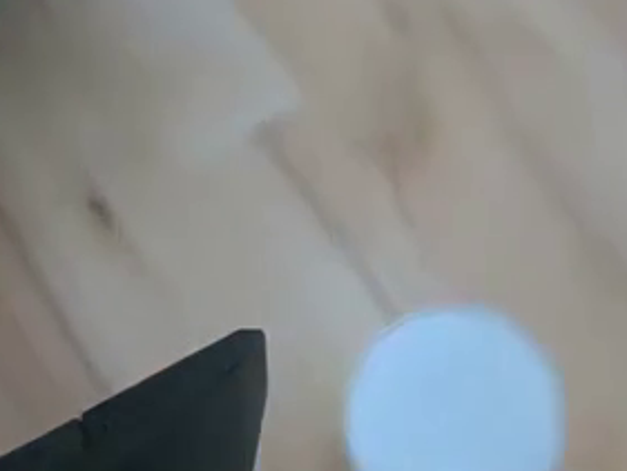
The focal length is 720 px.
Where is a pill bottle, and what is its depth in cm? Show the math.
Position in the image: (451, 420)
Opposite edges: (344, 432), (564, 410)
Size in the image = sqrt((564 - 344)^2 + (432 - 410)^2) = 221 px
Actual size ≈ 4.4 cm
Distance = focal length * actual size / size in the image = 720 * 4.4 / 221 = 14.3 cm
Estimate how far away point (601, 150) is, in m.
0.243
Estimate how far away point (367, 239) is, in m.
0.223
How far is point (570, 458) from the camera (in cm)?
20.6
